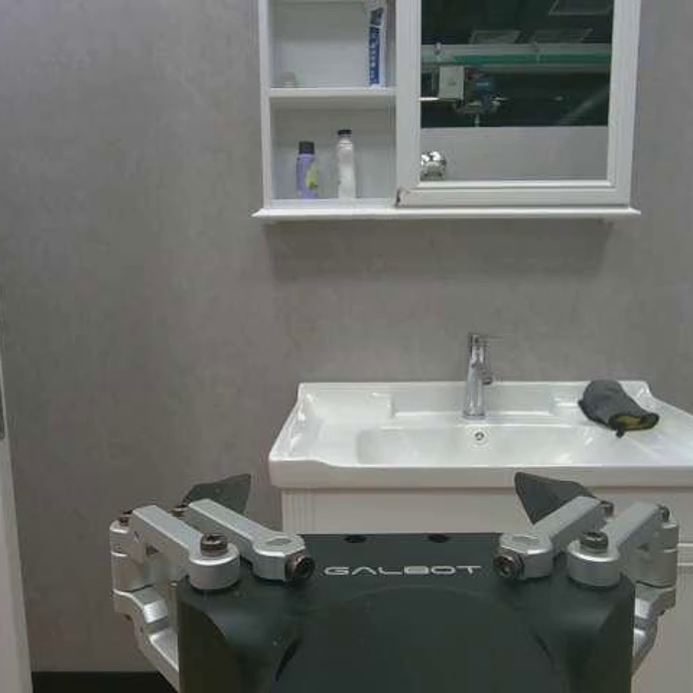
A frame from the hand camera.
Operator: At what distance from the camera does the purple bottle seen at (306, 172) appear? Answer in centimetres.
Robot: roughly 113.9 centimetres
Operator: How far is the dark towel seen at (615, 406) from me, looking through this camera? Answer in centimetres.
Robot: roughly 114.2 centimetres
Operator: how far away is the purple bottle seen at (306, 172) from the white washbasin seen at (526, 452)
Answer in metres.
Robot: roughly 0.710 metres
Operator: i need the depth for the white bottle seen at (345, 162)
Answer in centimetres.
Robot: roughly 114.8 centimetres
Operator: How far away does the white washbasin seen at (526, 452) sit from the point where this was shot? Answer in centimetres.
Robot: roughly 113.1 centimetres
